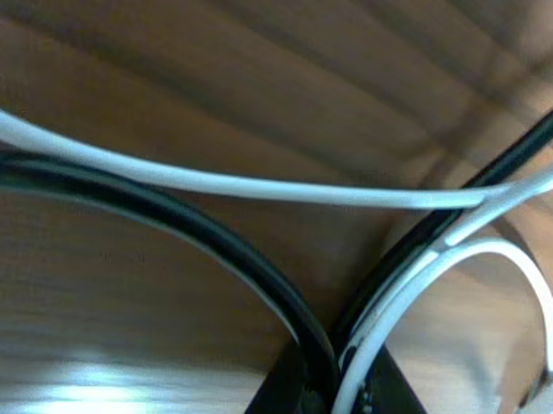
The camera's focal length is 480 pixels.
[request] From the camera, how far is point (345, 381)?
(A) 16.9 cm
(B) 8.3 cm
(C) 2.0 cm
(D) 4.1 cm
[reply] B
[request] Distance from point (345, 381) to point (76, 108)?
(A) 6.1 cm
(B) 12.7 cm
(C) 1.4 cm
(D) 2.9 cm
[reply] A
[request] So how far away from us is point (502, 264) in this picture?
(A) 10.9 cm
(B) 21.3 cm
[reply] A
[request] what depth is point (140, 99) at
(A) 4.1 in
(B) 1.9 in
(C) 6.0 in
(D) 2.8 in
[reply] D
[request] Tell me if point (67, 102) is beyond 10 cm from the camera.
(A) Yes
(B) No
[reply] B
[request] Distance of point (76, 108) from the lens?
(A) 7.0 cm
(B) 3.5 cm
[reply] A
